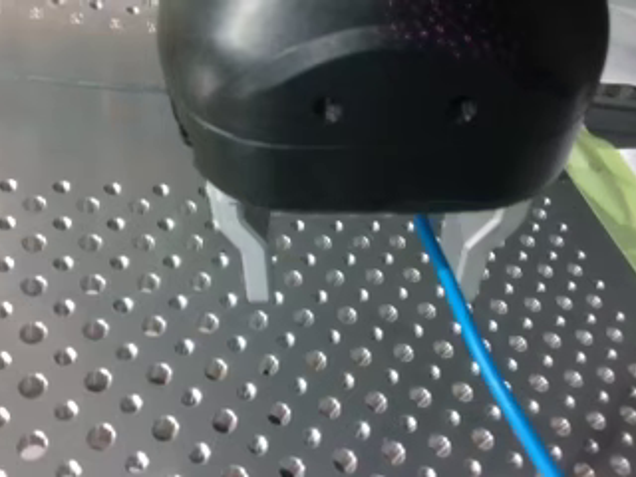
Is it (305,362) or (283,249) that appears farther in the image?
(283,249)

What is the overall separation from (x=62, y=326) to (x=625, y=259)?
293 millimetres

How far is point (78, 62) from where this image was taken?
30.7cm

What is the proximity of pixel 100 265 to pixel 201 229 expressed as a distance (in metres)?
0.046

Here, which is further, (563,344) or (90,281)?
(563,344)

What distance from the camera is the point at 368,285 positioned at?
0.269m

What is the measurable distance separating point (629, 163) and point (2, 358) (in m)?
0.376

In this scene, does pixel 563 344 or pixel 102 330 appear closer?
pixel 102 330

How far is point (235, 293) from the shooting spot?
24.4cm

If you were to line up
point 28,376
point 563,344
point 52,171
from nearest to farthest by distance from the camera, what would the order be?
point 28,376
point 52,171
point 563,344

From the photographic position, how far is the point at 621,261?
1.111 feet

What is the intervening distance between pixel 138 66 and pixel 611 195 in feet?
0.941

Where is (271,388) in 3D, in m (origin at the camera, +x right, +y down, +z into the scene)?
(-0.017, 0.056, 0.222)

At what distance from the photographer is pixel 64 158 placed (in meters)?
0.263

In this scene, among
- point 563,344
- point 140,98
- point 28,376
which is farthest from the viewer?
point 140,98

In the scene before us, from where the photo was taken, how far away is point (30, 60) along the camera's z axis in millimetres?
297

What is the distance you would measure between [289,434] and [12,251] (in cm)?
12.3

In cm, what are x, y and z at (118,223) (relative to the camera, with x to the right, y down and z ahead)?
(-8.3, -0.6, 25.1)

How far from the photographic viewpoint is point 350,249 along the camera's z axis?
281mm

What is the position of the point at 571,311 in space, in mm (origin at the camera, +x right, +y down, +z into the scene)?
(125, 36, 299)

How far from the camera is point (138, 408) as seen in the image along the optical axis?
0.667 ft

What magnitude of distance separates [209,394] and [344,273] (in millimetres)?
86

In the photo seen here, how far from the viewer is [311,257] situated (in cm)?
27.1
